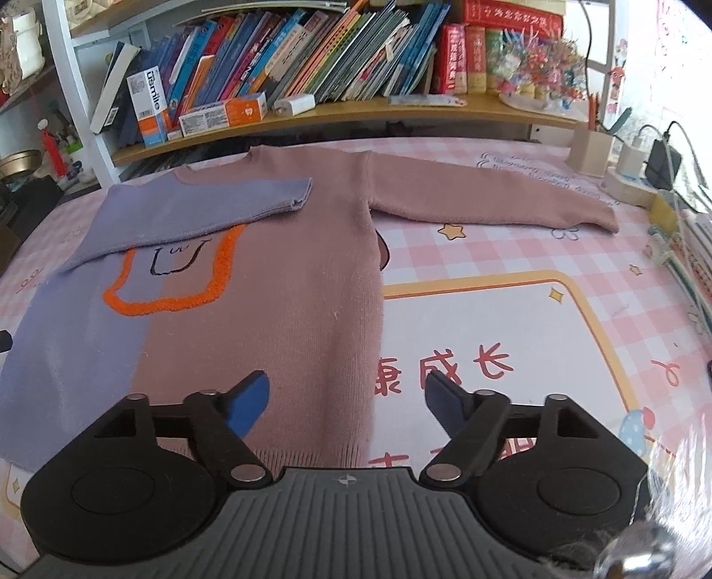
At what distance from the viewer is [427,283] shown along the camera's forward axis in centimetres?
25.2

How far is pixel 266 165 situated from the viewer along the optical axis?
15.94 inches

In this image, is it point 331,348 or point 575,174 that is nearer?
point 331,348

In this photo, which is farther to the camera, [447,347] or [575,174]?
[575,174]

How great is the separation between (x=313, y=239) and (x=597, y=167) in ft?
1.412

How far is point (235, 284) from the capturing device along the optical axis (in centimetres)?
25.9

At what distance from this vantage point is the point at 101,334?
231mm

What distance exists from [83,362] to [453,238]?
1.125 ft

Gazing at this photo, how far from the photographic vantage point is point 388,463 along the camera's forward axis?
6.45 inches

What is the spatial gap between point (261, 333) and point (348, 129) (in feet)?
2.017

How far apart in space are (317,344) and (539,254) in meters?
0.213

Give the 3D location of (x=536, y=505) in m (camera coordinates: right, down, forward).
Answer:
(0.033, 0.036, 0.042)

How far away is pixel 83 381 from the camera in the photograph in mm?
197

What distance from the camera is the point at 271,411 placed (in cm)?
18.4

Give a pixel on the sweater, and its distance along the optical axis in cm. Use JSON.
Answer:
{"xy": [266, 285], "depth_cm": 25.4}

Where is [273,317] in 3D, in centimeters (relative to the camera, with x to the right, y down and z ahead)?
(-5.1, 1.5, 23.3)

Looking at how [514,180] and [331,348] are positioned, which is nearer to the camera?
[331,348]

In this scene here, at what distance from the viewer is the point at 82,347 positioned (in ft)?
0.729
